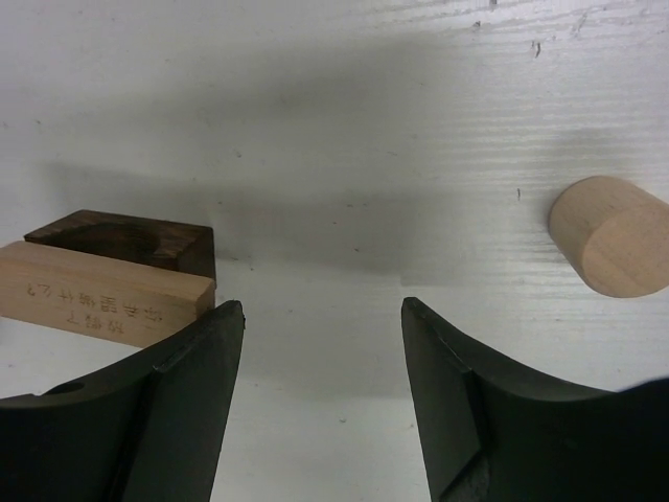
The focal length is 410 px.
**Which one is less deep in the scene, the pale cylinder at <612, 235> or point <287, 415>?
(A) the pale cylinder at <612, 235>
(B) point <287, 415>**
(A) the pale cylinder at <612, 235>

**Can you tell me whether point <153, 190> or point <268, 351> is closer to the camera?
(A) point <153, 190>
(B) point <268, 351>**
(A) point <153, 190>

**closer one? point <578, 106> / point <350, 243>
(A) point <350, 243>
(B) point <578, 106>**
(B) point <578, 106>

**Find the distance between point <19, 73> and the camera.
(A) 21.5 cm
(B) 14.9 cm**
(B) 14.9 cm

